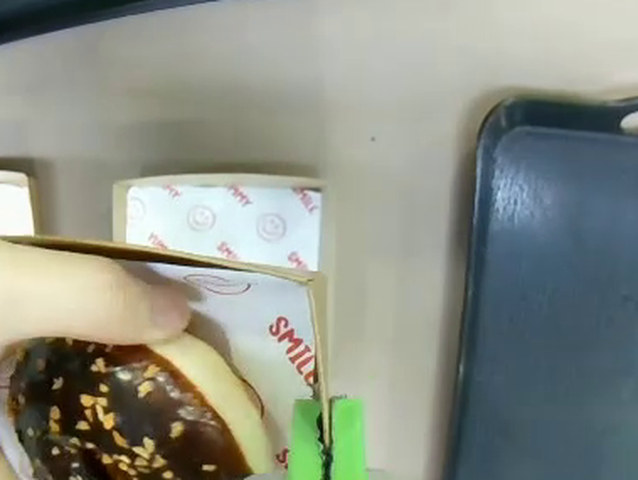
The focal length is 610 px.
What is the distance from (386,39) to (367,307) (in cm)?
17.1

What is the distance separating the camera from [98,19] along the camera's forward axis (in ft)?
1.11

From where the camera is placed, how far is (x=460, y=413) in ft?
1.30

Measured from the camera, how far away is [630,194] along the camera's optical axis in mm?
376

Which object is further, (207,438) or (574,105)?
(574,105)

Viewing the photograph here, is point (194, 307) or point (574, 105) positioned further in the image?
point (574, 105)

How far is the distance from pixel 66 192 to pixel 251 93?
137mm

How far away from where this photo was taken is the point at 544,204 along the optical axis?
1.236 feet

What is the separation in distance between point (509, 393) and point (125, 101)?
323 millimetres

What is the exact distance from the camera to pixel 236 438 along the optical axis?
0.15 m

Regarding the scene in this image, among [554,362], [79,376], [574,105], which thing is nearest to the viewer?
[79,376]

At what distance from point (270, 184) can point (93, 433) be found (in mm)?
241

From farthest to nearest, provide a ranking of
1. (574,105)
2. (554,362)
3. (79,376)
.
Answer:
(554,362) > (574,105) > (79,376)

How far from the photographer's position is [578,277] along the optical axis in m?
0.39

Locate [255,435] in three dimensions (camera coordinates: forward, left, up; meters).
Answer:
(0.156, 0.017, -0.052)

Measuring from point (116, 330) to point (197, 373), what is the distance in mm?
24

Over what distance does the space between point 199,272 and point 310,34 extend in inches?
9.65

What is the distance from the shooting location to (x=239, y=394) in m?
0.15

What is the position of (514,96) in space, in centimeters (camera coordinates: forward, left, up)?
(34.0, -11.4, 8.5)

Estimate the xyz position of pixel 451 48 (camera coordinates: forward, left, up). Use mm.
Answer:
(359, -82, 119)

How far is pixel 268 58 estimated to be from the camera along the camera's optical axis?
359 mm

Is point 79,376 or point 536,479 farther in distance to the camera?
point 536,479

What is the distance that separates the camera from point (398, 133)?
37.1cm
